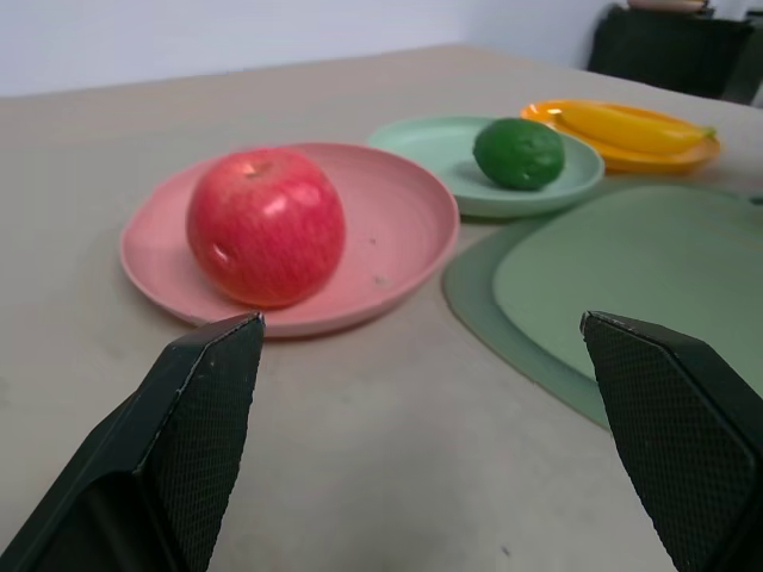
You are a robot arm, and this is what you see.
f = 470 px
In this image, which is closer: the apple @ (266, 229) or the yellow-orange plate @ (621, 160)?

The apple.

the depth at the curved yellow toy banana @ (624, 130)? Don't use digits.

Forty-eight centimetres.

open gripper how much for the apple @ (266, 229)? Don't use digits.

Eight centimetres.

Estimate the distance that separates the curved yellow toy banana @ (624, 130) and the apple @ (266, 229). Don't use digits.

Forty-two centimetres.

